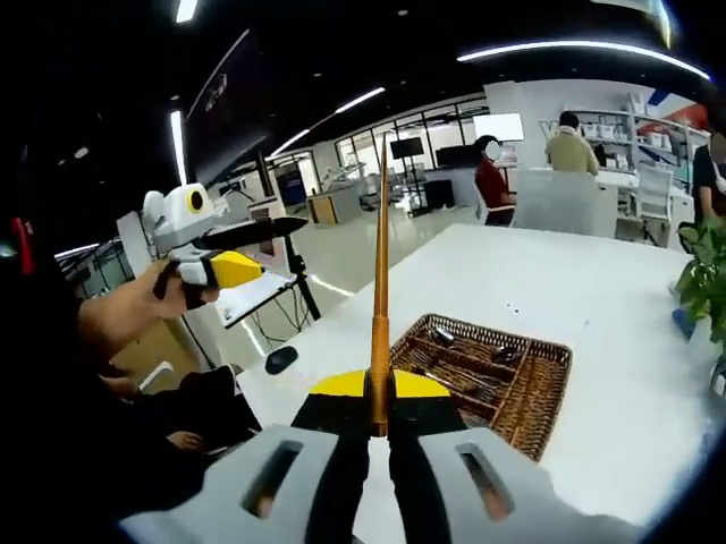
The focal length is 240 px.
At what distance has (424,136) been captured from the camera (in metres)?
5.85

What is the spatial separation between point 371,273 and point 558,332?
257.1cm

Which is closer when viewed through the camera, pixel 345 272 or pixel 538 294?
pixel 538 294

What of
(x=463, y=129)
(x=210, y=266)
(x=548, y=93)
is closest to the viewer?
(x=210, y=266)

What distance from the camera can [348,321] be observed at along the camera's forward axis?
0.68 metres

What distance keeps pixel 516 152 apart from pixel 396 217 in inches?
115.55

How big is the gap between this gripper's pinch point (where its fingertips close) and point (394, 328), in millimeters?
493

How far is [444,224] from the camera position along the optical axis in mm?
3889

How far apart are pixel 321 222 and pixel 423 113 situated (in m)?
4.11

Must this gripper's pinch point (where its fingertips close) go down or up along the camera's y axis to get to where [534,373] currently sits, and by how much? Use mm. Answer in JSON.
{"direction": "down", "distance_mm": 156}

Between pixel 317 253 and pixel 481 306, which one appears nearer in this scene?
pixel 481 306

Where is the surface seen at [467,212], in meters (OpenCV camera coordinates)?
(1.687, -0.957, 4.183)

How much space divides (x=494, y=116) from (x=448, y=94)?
11.241ft

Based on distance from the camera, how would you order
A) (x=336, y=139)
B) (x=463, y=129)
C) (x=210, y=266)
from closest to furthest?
(x=210, y=266)
(x=463, y=129)
(x=336, y=139)

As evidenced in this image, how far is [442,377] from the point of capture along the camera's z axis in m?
0.42

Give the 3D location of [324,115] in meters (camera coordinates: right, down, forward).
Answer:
(-1.236, -3.497, 4.748)

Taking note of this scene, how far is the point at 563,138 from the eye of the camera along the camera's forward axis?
1.43 metres

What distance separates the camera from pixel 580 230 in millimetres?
816

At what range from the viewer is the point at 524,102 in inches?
141.13

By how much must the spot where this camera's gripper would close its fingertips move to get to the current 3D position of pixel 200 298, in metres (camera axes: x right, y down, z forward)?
(-0.250, -0.008, 0.127)

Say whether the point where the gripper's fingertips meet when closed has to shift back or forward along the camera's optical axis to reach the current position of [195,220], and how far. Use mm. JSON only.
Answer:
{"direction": "forward", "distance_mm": 86}

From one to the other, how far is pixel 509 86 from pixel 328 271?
543.7cm

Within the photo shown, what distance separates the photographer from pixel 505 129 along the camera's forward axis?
232.0cm

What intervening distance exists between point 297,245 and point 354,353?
4.69 meters

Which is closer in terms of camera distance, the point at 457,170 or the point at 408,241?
the point at 408,241

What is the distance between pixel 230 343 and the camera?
2068mm

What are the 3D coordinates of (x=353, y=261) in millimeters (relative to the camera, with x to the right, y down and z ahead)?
(-346, -35, 3416)
